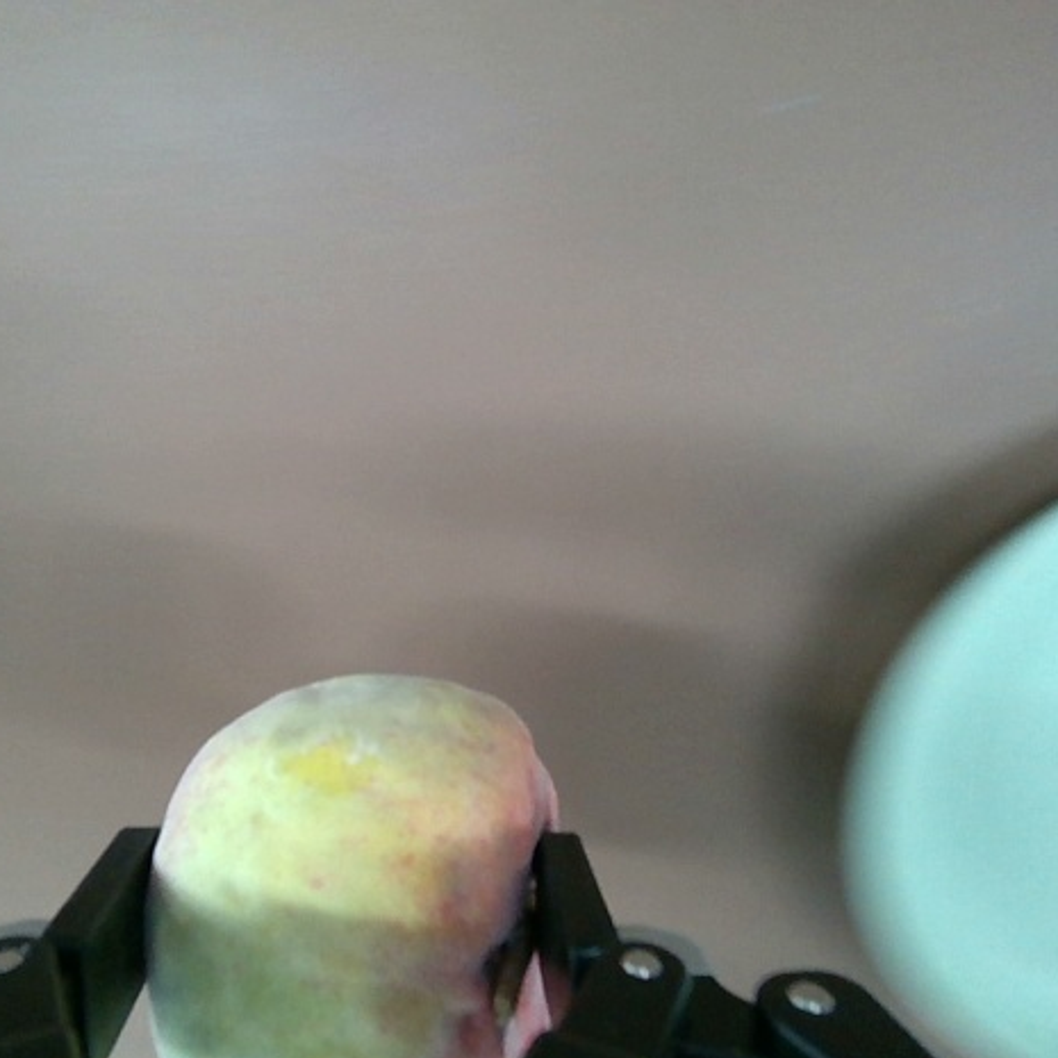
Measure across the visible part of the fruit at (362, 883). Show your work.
Physical size ≈ 5.6 cm
Edges: (153, 883), (526, 883)
Size in the image = 526 − 153 = 373 px
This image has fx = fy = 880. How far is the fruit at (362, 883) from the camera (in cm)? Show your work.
Distance = focal length × physical size ÷ size in the image = 880 × 5.6 ÷ 373 = 13.2 cm
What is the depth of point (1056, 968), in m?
0.28
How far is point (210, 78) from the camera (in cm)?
24.8
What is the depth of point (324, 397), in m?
0.27
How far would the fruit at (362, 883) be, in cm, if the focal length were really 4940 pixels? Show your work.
Distance = focal length × physical size ÷ size in the image = 4940 × 5.6 ÷ 373 = 74.2 cm
